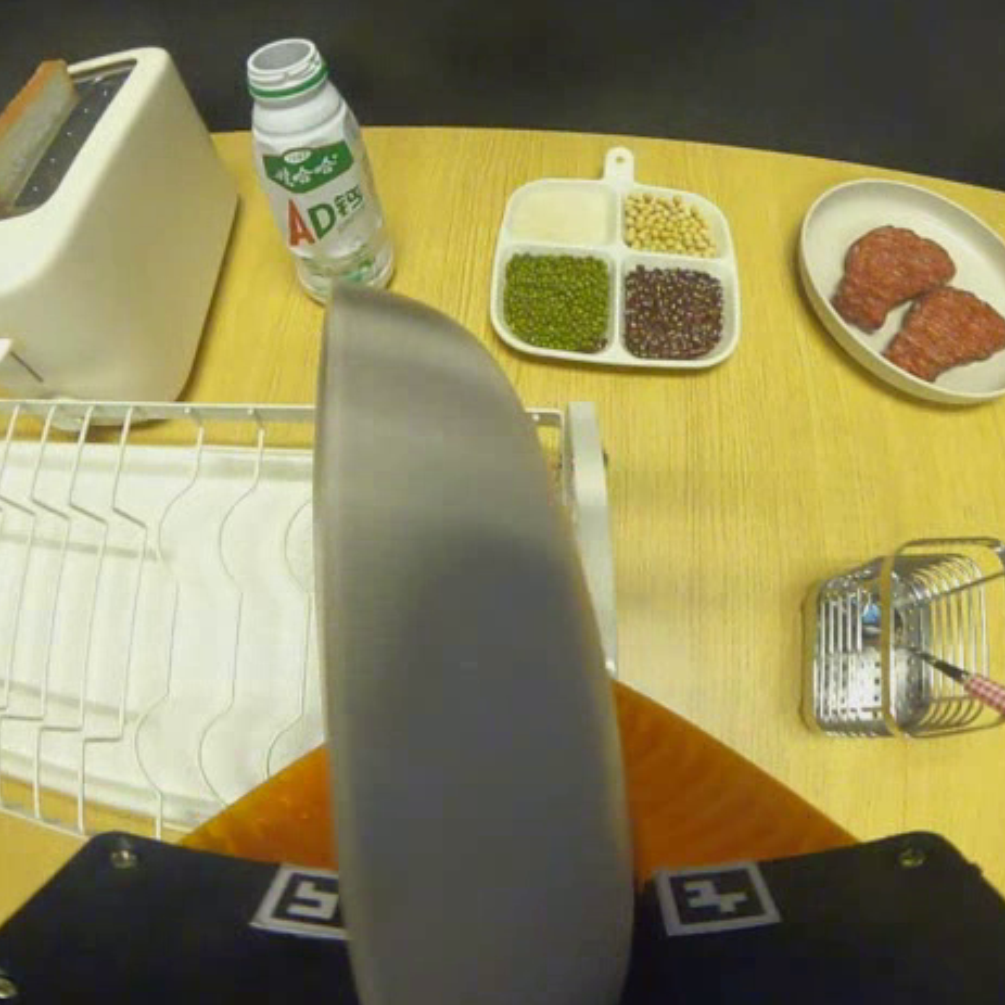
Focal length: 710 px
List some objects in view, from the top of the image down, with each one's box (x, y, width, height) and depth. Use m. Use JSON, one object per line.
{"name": "white plastic bottle", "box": [245, 39, 150, 263], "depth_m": 0.337}
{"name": "brown meat patty", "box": [831, 226, 124, 106], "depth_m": 0.469}

